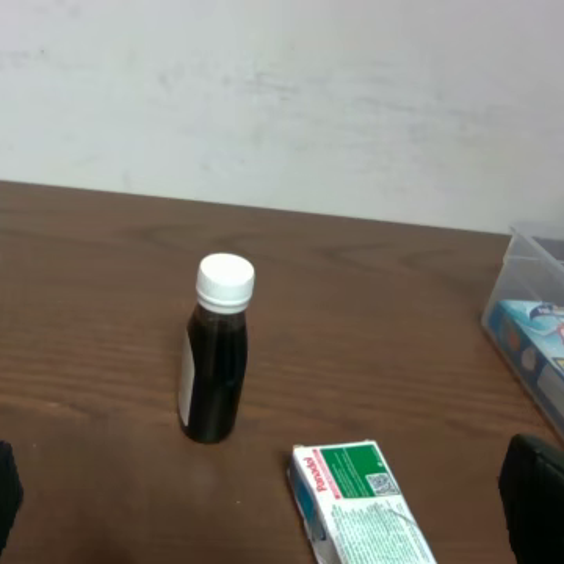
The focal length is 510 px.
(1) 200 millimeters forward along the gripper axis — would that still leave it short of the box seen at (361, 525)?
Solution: no
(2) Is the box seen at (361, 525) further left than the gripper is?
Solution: no
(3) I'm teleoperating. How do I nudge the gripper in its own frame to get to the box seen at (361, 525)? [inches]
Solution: 2.2 to the right, 5.4 down and 3.8 forward
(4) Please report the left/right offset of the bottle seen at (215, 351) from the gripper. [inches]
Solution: 0.6 to the left
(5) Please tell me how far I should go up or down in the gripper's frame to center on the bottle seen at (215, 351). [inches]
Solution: 3.2 down
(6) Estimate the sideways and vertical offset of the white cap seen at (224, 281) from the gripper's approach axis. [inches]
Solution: 0.4 to the left and 1.6 down
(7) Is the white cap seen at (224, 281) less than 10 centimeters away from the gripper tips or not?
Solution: no
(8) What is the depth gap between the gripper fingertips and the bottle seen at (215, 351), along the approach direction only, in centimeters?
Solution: 16.1
